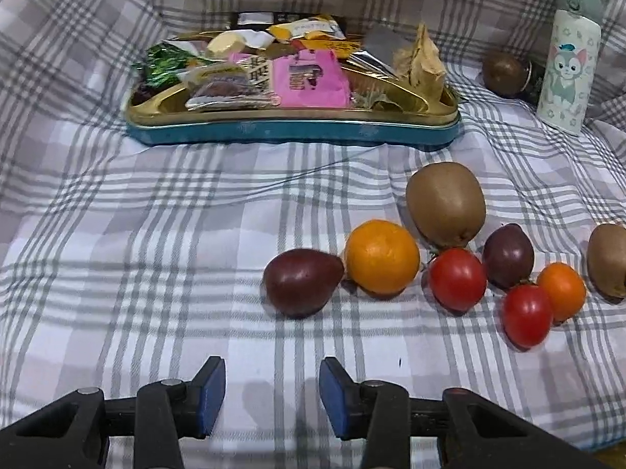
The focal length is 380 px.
Question: From the camera's spot, on which side of the white cat-print bottle at [571, 81] should I tell someone to look for the brown kiwi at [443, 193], right or left?
Answer: left

Question: With x increasing rightward in the image, would sorting the list [the dark round fruit at [302, 279], the brown kiwi] by ascending x leave it unchanged?
Answer: yes

Question: Which way would you flick the white cat-print bottle at [571, 81], right or left from the camera's view, to shrink its gap to the dark round fruit at [302, 279]?
Answer: left

Question: Suppose the lens is sharp at the distance of the dark round fruit at [302, 279]. Is the white cat-print bottle at [571, 81] blurry from being in front of the focus or behind the focus?
Answer: behind the focus

